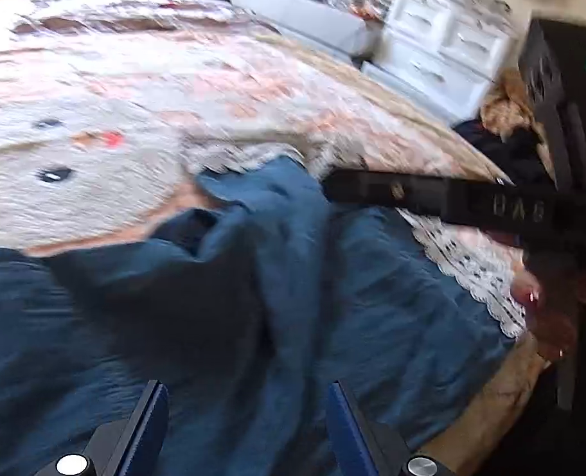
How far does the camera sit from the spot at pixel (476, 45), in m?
The camera is 1.217 meters from the spot at pixel (476, 45).
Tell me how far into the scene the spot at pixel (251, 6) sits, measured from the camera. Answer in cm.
The depth is 205.1 centimeters.
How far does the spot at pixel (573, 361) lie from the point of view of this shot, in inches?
Approximately 6.3 inches.
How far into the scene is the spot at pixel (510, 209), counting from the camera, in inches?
About 4.9 inches from the camera.
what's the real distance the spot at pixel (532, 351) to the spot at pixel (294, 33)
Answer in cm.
I get 195.1 centimeters.
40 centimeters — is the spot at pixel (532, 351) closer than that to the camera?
yes
